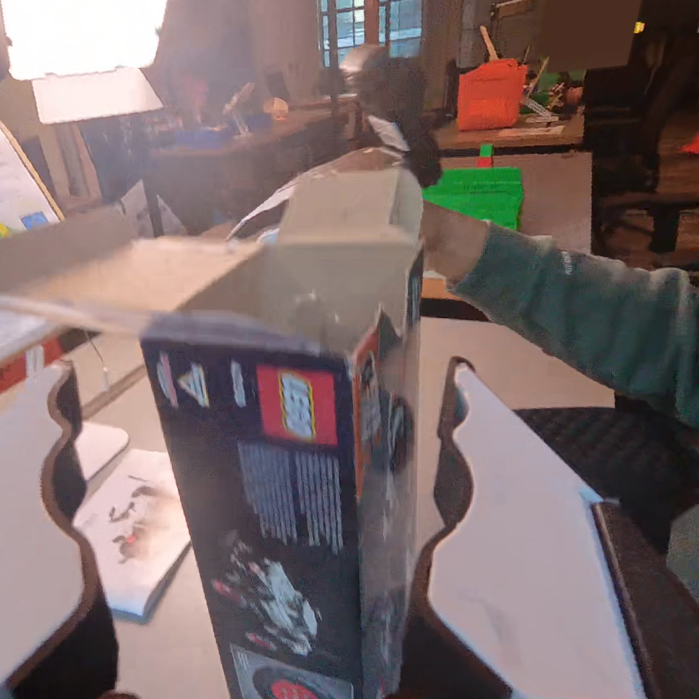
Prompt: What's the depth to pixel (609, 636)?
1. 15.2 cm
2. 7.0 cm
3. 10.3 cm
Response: 2.

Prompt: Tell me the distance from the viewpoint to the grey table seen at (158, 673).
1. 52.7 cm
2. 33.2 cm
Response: 2.

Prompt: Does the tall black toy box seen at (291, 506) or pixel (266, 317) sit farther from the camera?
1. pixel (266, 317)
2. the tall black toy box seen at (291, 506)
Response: 1.

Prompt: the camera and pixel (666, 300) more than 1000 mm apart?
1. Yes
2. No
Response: 2.

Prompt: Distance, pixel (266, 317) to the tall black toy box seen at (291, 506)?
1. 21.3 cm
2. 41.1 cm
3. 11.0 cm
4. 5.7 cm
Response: 3.

